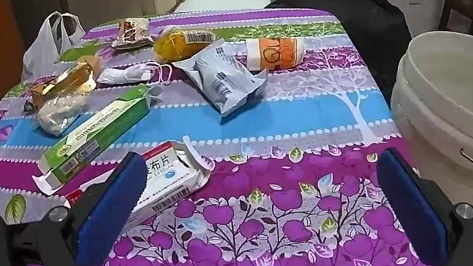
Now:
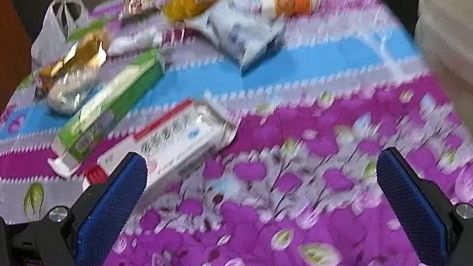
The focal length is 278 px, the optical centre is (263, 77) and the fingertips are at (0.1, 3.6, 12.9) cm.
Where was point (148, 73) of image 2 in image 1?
[134, 109]
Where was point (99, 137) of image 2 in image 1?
[83, 163]
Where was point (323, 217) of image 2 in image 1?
[280, 262]
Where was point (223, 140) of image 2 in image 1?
[196, 184]
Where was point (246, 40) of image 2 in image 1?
[228, 89]
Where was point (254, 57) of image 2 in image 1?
[234, 107]
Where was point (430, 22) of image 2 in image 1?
[405, 88]
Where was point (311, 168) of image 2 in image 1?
[274, 218]
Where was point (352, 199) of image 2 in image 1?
[308, 248]
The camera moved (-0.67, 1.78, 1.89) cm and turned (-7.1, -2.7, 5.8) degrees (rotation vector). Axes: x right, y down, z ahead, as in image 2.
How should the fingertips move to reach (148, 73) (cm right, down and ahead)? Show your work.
Same point in image 1: (134, 109)
Lens distortion: too large to triangulate
Estimated depth ~ 28.3 cm
Right of the camera ~ -12.4 cm
Down from the camera ~ -0.3 cm
Offset = (right, down, depth) - fingertips = (-12.4, -0.3, 28.3) - (0.1, 3.6, 12.9) = (-12.5, -3.9, 15.4) cm
Between the fingers? no
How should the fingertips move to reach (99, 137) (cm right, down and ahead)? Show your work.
Same point in image 1: (83, 163)
Lens distortion: too large to triangulate
Estimated depth ~ 23.5 cm
Right of the camera ~ -16.1 cm
Down from the camera ~ 6.0 cm
Offset = (right, down, depth) - fingertips = (-16.1, 6.0, 23.5) - (0.1, 3.6, 12.9) = (-16.2, 2.4, 10.6) cm
Between the fingers? no
